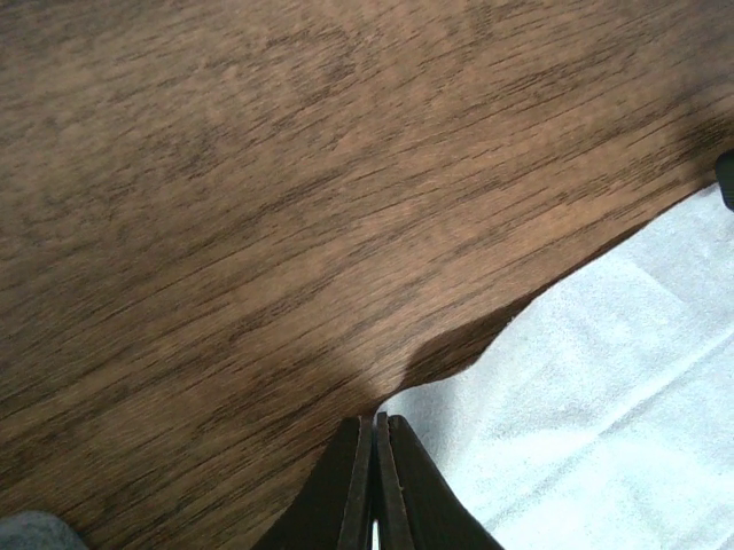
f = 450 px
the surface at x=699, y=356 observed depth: 4.7 inches
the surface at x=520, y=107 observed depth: 4.0 inches
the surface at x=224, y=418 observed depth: 3.6 inches
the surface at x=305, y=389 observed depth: 3.7 inches
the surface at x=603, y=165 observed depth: 4.3 inches
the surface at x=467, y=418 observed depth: 4.0 inches
